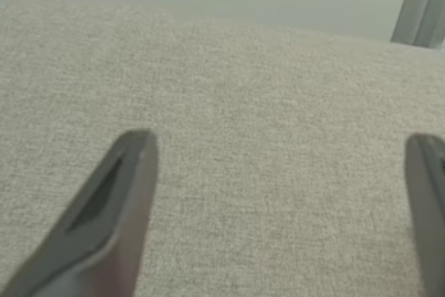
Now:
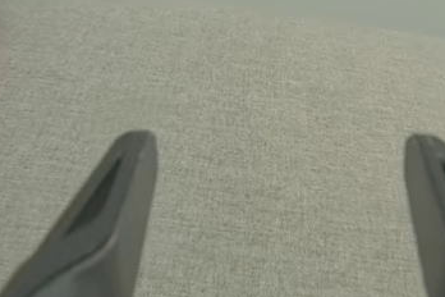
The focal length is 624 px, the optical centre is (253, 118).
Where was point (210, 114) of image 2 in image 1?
[118, 109]
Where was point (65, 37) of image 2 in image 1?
out of view
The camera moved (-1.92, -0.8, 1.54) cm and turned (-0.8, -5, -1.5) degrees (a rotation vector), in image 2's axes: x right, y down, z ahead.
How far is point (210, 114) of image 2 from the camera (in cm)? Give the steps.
Match in image 1: (118, 109)
Lens distortion: small
Corrected for the turn = (118, 109) rotated by (0.8, 5, 1.5) degrees = (174, 98)
Parallax in x = 174 - 210 = -36 px
Pixels from centre = 174 - 253 = -79 px
Depth = (focal length · move right - pixels from centre · move ahead) / parallax = (624 · (-1.92) - (-79) · 1.54) / (-36) = (-1198.08 - (-121.66)) / (-36) = -1076.42 / (-36) = 29.9 cm
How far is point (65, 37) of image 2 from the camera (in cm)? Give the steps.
Match in image 1: out of view, so can't triangulate
Depth by eye ≈ 35.4 cm
